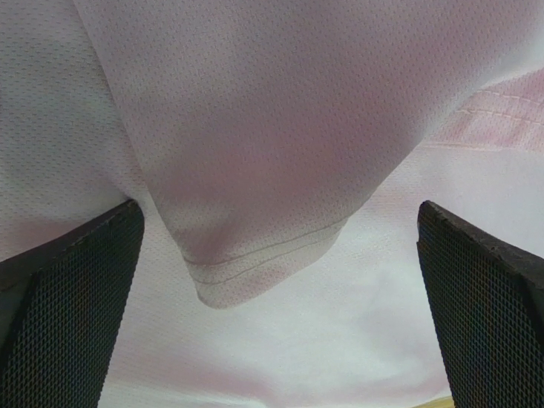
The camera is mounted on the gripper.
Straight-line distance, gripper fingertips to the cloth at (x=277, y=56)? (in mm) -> roughly 48 mm
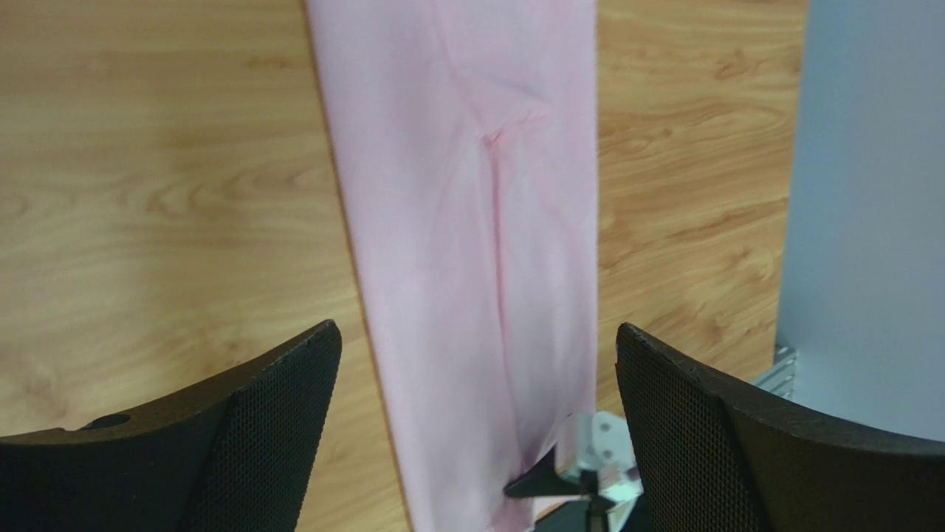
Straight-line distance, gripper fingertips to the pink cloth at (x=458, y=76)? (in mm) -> roughly 250 mm
